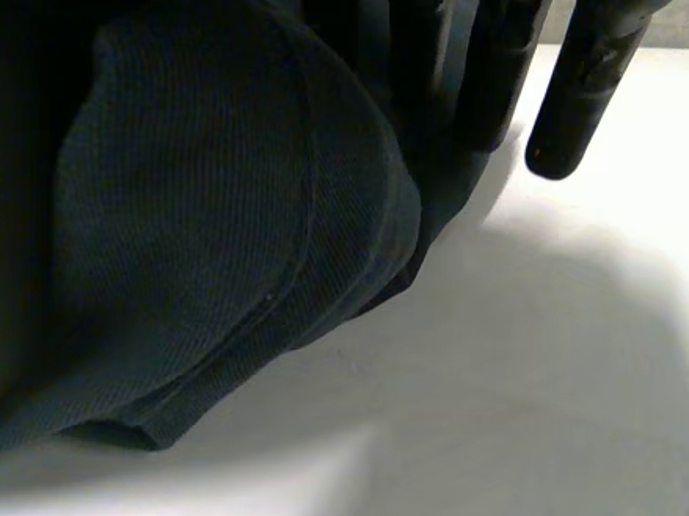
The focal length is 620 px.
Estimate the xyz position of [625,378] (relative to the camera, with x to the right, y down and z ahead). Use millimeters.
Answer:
(57, 25, 128)

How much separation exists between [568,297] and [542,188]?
7.6 centimetres

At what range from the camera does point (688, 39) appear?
55.5 centimetres

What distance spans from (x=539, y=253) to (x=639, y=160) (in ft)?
0.335

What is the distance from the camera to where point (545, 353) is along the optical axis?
135 millimetres

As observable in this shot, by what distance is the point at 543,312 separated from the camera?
15.0cm

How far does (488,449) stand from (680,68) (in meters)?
0.425

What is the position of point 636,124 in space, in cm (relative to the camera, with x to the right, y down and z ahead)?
(13.6, -6.2, 30.1)

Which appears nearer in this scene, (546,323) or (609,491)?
(609,491)

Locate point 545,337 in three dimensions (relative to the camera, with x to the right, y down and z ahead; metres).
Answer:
(0.045, 0.018, 0.141)

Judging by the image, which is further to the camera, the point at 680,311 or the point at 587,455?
the point at 680,311

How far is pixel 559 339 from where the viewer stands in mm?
140

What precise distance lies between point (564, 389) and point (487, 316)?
29mm

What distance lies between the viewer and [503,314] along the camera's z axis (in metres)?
0.150

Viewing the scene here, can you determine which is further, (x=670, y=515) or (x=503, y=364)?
(x=503, y=364)

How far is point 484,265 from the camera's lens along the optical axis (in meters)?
0.171

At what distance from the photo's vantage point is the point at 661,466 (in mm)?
106

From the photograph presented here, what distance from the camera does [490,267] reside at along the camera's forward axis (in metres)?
0.170

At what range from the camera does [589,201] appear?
0.701 feet

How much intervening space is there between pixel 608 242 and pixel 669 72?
0.301 m

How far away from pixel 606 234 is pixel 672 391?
74 mm
